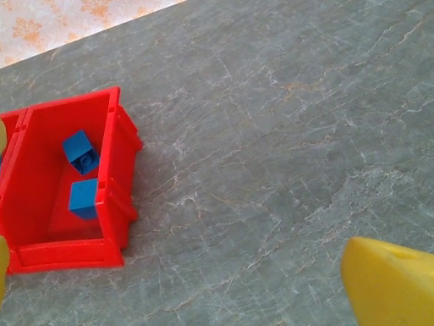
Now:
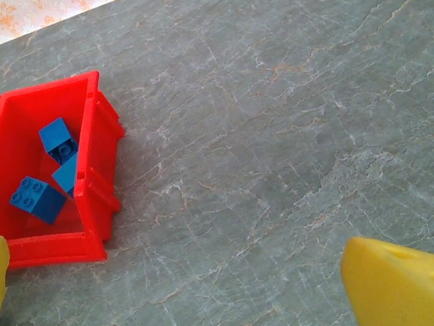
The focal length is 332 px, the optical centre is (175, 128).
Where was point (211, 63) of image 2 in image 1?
[226, 80]
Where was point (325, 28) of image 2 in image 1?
[338, 48]
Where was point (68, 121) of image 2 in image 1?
[89, 133]
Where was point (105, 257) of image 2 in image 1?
[122, 264]
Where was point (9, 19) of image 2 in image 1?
[35, 35]
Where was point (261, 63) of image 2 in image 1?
[275, 81]
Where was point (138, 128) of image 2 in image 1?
[155, 141]
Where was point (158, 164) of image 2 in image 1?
[174, 177]
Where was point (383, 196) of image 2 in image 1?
[393, 213]
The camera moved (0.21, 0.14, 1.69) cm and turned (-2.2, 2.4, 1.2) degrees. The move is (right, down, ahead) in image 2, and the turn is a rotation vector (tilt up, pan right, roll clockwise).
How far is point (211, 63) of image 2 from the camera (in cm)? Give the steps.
Match in image 1: (226, 80)
Lens distortion: small
With the camera's turn undone = (226, 80) rotated by (2.2, -2.4, -1.2) degrees = (211, 66)
Disparity in y = 66 - 63 = 3 px, too small to triangulate
Estimated depth ≈ 41.5 cm
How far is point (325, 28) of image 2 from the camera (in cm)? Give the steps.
Match in image 1: (338, 48)
Lens distortion: small
With the camera's turn undone = (338, 48) rotated by (2.2, -2.4, -1.2) degrees = (321, 33)
Disparity in y = 33 - 28 = 5 px, too small to triangulate
Estimated depth ≈ 39.3 cm
